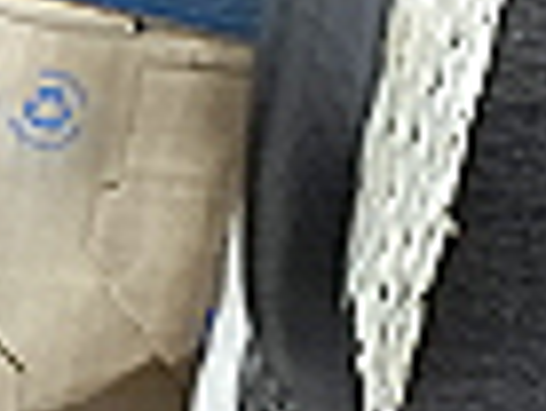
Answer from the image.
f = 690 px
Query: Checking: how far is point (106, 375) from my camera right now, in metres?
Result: Looks like 0.192 metres.
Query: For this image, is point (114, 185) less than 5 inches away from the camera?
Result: no
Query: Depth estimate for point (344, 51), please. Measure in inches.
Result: Roughly 3.3 inches.
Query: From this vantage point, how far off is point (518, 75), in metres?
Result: That's 0.278 metres.
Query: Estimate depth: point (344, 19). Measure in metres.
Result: Somewhere near 0.082 metres.
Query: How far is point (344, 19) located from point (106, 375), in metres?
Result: 0.141 metres
